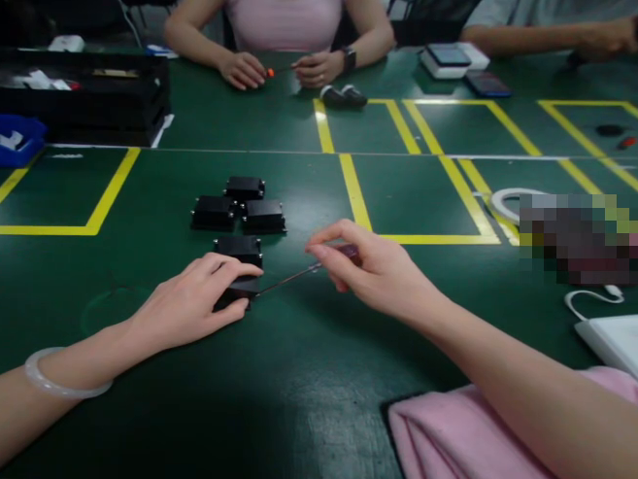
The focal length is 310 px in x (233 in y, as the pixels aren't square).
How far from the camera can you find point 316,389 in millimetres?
263

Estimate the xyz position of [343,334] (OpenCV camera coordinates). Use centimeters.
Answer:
(2.5, 13.1, 31.0)

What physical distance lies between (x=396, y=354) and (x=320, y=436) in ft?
0.403

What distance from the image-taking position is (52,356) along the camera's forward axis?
19.0 centimetres

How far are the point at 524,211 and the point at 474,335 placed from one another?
0.314m

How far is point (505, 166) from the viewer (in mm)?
612

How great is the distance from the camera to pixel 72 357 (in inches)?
7.63

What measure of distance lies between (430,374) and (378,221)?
268 mm

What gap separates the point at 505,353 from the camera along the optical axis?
0.754 feet

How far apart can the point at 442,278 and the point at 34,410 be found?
476 millimetres

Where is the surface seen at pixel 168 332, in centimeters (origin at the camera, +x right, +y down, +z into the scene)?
(-12.8, 10.5, 23.1)

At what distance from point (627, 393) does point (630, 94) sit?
94.7cm

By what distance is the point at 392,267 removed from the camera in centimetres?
24.3

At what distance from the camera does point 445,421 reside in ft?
0.731

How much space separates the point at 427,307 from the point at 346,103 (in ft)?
2.192

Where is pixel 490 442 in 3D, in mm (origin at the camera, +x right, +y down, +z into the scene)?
(126, 199, 222)

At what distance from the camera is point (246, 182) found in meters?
0.443

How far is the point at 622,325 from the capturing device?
342 millimetres
